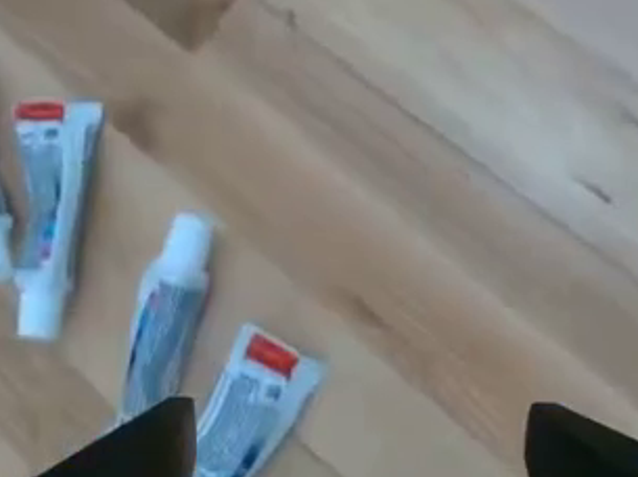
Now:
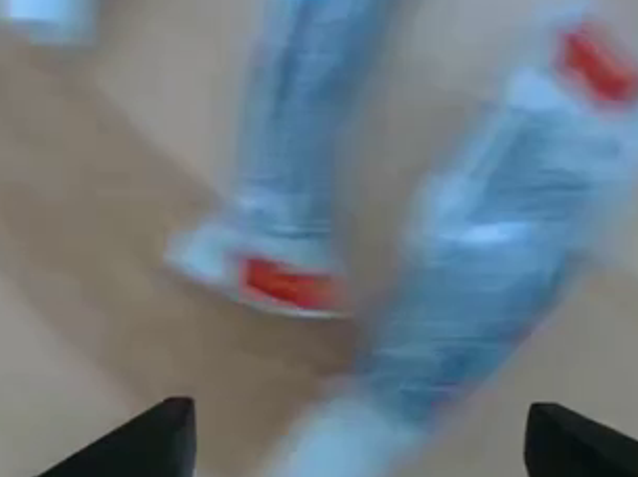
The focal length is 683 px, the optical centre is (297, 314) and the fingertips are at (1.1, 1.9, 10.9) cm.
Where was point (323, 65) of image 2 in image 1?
[148, 357]
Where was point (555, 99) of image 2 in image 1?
[245, 369]
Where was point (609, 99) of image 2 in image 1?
[272, 368]
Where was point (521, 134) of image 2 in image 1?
[228, 391]
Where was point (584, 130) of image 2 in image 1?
[256, 386]
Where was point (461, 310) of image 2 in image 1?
[215, 467]
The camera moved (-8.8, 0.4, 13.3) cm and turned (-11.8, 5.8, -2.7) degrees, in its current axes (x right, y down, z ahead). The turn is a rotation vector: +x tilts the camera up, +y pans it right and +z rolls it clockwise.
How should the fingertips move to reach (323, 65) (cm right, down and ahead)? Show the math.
Match in image 1: (148, 357)
Lens distortion: small
With the camera's turn undone = (148, 357) rotated by (11.8, -5.8, 2.7) degrees = (73, 206)
Shift in x = 73 - 323 = -250 px
Pixels from centre = 73 - 297 = -224 px
Depth = (focal length · move right - pixels from centre · move ahead) / shift = (683 · (-8.8) - (-224) · 13.3) / (-250) = (-6010.4 - (-2979.2)) / (-250) = -3031.2 / (-250) = 12.1 cm
Right of the camera = (x - centre x) · depth / focal length = (323 - 297) · 12.1 / 683 = 0.5 cm
Down from the camera = (y - centre y) · depth / focal length = (65 - 314) · 12.1 / 683 = -4.4 cm
Offset = (right, down, depth) - fingertips = (0.5, -4.4, 12.1) - (1.1, 1.9, 10.9) = (-0.6, -6.3, 1.2) cm
Would the fingertips close on that exact spot? no
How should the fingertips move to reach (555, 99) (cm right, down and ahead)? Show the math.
Match in image 1: (245, 369)
Lens distortion: small
With the camera's turn undone = (245, 369) rotated by (11.8, -5.8, 2.7) degrees = (175, 223)
Shift in x = 175 - 555 = -380 px
Pixels from centre = 175 - 297 = -122 px
Depth = (focal length · move right - pixels from centre · move ahead) / shift = (683 · (-8.8) - (-122) · 13.3) / (-380) = (-6010.4 - (-1622.6)) / (-380) = -4387.8 / (-380) = 11.5 cm
Right of the camera = (x - centre x) · depth / focal length = (555 - 297) · 11.5 / 683 = 4.3 cm
Down from the camera = (y - centre y) · depth / focal length = (99 - 314) · 11.5 / 683 = -3.6 cm
Offset = (right, down, depth) - fingertips = (4.3, -3.6, 11.5) - (1.1, 1.9, 10.9) = (3.2, -5.5, 0.6) cm
Would the fingertips close on that exact spot? no
